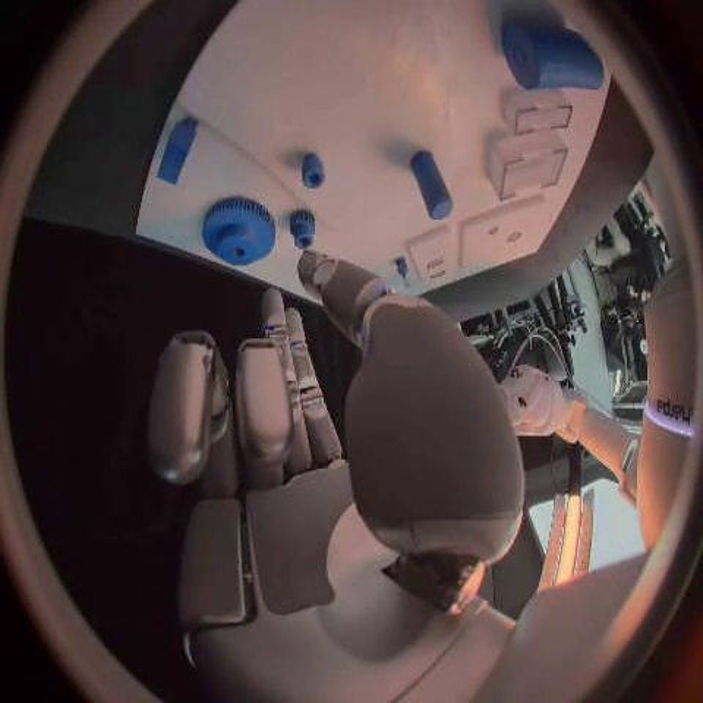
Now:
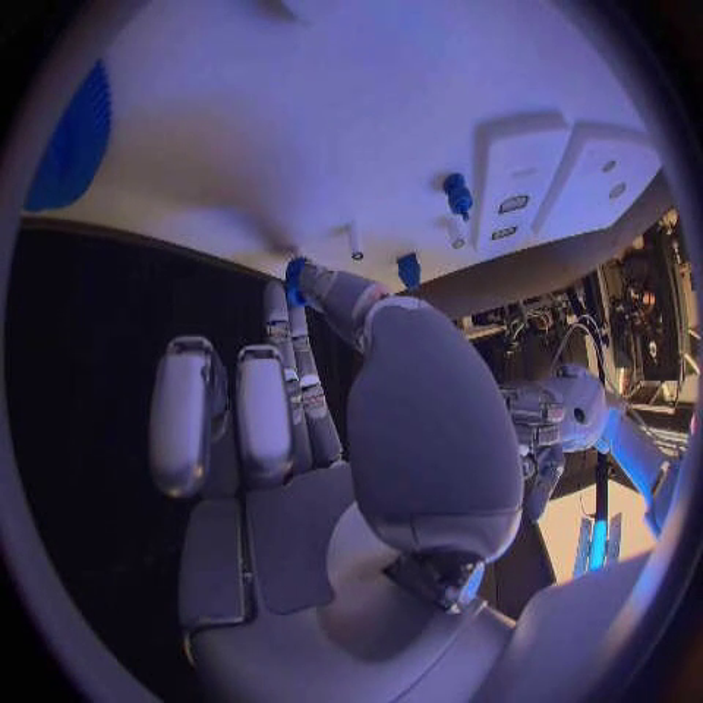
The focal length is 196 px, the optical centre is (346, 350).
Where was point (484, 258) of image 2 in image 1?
[435, 287]
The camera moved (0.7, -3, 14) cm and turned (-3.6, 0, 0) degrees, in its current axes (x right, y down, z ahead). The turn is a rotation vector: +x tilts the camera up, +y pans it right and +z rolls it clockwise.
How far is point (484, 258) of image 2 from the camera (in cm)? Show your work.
Match in image 1: (435, 287)
Lens distortion: too large to triangulate
Depth ≈ 17.6 cm
